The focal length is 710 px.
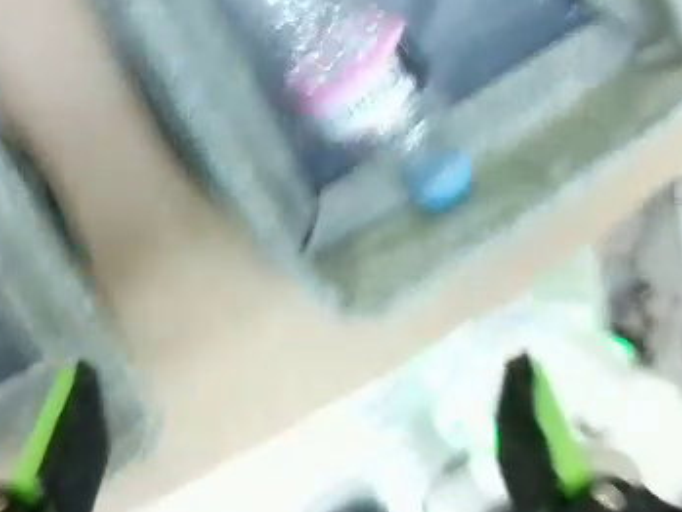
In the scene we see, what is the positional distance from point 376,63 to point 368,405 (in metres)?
0.394

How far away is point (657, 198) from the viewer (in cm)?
181.3

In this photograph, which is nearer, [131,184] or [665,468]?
[131,184]

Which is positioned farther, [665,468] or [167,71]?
[665,468]

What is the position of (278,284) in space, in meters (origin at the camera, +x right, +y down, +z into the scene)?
(-0.033, 0.015, 0.377)

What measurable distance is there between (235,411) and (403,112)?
194 millimetres

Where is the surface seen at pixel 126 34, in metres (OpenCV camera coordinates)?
(-0.096, -0.100, 0.299)

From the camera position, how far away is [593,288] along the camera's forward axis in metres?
0.675

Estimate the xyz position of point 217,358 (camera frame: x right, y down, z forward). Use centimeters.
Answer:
(-6.6, 5.6, 37.7)

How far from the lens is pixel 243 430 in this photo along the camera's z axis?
1.315 feet

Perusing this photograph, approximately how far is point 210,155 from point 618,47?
27.1cm

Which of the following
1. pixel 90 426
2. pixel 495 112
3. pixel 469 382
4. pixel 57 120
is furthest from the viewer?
pixel 469 382

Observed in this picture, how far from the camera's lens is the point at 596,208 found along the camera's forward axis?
1.514ft

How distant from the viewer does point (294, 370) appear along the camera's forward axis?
0.400 meters

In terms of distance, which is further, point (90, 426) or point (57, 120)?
point (57, 120)

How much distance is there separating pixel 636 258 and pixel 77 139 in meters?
1.768

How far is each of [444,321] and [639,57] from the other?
201 millimetres

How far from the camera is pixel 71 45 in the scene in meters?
0.290

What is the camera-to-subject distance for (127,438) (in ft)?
0.957

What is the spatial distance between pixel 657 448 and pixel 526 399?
40.7cm

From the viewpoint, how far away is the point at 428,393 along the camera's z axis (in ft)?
2.099

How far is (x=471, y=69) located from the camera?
0.377m

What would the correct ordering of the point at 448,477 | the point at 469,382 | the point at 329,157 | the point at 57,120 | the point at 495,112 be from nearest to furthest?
the point at 57,120 → the point at 329,157 → the point at 495,112 → the point at 469,382 → the point at 448,477
